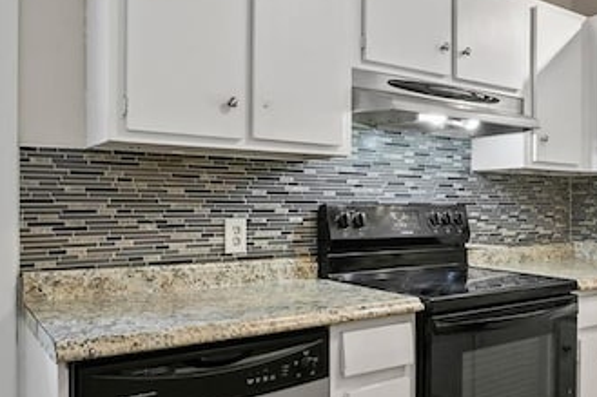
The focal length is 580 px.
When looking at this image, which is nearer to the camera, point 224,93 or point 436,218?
point 224,93

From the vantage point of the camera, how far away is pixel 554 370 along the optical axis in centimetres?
203

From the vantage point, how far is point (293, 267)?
2243 mm

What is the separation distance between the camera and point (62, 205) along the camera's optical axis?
6.25 feet

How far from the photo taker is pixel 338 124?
1993 millimetres

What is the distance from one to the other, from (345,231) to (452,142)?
0.81 m

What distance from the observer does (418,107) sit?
2.00 meters

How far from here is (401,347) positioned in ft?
5.64

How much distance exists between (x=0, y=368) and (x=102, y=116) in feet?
2.58

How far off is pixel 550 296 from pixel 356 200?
86 centimetres

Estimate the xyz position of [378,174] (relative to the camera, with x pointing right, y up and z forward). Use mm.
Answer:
(350, 100, 2485)

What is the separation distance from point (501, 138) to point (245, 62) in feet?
4.46

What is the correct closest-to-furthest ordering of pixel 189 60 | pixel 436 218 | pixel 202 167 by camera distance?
pixel 189 60 → pixel 202 167 → pixel 436 218

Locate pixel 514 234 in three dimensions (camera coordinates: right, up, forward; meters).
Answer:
(1.12, -0.19, 2.89)

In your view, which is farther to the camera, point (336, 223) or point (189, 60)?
point (336, 223)

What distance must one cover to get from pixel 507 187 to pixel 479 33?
0.90m

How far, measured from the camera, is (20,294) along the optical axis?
6.00ft

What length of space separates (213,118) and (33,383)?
2.81 feet

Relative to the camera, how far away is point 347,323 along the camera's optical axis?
163 centimetres

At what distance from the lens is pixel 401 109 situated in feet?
6.44

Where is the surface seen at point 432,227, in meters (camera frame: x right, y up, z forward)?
(0.60, -0.13, 2.53)

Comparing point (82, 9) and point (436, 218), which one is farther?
point (436, 218)

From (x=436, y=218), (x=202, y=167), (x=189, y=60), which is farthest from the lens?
(x=436, y=218)
